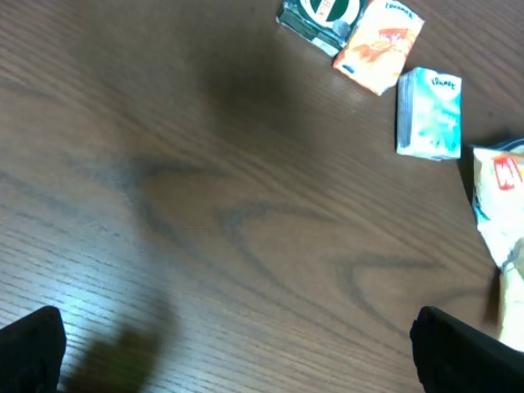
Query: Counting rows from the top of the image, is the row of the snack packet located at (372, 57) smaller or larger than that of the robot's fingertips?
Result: Smaller
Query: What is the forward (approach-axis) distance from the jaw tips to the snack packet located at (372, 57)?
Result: Approximately 0.253 meters
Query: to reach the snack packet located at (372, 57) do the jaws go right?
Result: Yes
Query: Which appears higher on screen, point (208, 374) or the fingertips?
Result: The fingertips
